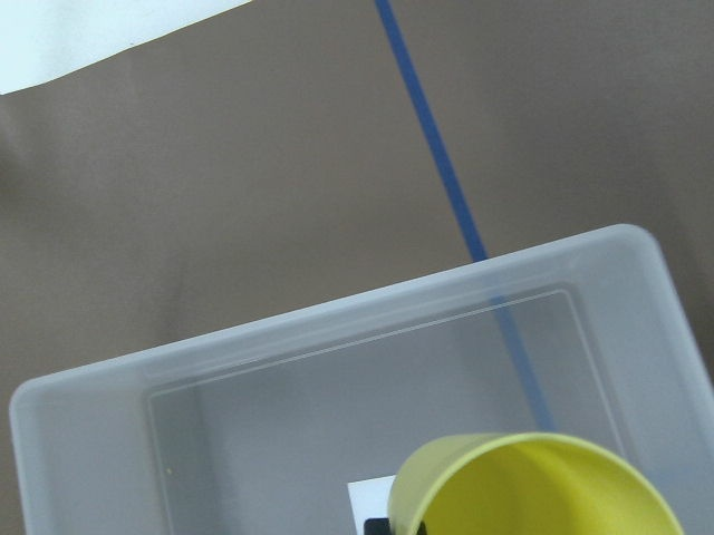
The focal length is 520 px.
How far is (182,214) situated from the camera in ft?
1.155

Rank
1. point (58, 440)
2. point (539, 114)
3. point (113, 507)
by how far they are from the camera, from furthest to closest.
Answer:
1. point (539, 114)
2. point (113, 507)
3. point (58, 440)

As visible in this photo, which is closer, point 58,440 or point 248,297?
point 58,440

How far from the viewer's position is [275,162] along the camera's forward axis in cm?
34.6

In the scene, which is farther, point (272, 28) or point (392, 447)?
point (272, 28)

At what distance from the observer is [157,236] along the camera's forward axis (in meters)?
0.353

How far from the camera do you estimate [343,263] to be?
0.328m

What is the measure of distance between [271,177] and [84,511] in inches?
8.57

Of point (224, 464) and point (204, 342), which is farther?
point (224, 464)

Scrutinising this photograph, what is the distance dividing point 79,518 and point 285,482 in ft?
0.359

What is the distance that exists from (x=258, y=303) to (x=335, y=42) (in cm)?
18.3

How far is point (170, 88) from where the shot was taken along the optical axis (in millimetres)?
369

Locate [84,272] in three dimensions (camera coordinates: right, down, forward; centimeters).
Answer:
(-18.9, 0.1, 35.9)

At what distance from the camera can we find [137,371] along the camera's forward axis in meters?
0.267

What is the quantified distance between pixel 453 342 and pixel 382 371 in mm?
46

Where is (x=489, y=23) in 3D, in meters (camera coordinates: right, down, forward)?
(0.085, -0.159, 0.334)

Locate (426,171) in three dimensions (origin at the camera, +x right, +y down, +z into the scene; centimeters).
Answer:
(4.4, -6.3, 32.7)

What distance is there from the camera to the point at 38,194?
1.230 feet

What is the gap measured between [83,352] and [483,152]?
0.967ft

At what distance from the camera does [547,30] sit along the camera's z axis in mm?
327

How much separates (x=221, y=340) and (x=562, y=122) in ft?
0.783

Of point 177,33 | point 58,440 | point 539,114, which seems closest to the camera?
point 58,440

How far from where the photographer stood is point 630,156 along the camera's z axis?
0.308 meters
